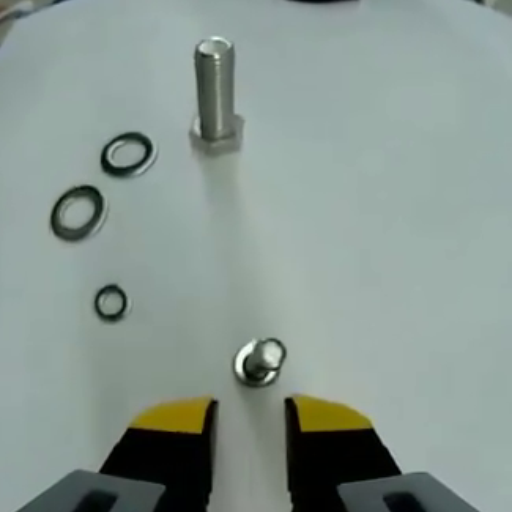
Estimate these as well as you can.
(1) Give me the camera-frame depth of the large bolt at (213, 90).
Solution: 15.3 cm
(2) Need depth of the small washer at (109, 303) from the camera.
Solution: 15.4 cm
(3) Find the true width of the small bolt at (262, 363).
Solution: 2.1 cm
